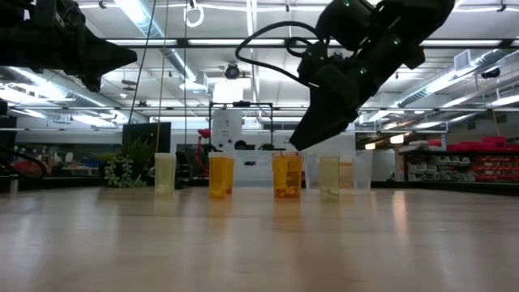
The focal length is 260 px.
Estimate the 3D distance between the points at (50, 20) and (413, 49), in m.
0.466
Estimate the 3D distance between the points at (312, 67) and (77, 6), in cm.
38.2
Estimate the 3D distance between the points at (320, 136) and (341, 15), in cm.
17.6
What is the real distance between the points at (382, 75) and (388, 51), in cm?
3.2
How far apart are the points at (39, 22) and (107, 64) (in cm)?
11.2
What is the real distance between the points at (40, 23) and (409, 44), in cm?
46.7
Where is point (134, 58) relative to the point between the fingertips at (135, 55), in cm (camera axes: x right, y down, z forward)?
-0.2, 0.5, 0.2
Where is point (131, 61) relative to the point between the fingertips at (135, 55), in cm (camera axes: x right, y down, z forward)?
-0.6, 0.9, 0.2
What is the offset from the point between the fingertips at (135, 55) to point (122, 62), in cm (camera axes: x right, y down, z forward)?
-1.9, 1.3, -0.4
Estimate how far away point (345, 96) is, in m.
0.297
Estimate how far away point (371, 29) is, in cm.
36.8
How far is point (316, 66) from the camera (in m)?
0.370
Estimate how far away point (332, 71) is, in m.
0.304
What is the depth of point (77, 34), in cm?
37.8
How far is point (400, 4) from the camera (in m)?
0.353
